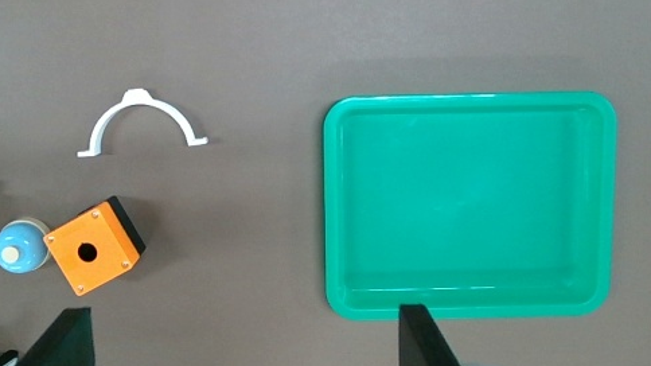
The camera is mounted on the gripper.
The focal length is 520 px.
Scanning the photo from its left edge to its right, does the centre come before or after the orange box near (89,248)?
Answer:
after
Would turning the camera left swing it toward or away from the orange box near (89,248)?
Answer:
toward
